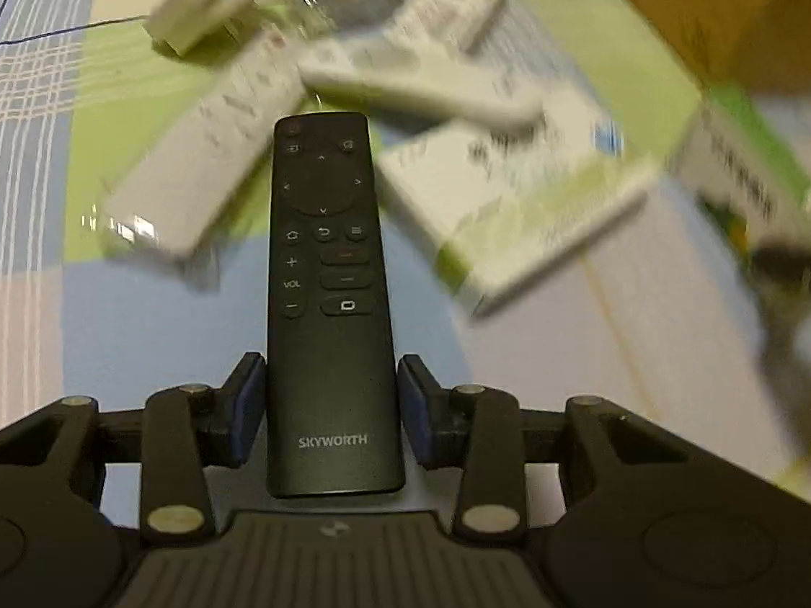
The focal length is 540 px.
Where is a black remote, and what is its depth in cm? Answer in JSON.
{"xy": [332, 407], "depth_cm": 14.3}
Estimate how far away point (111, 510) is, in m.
0.149
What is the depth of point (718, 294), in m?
0.213
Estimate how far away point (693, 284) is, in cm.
21.5
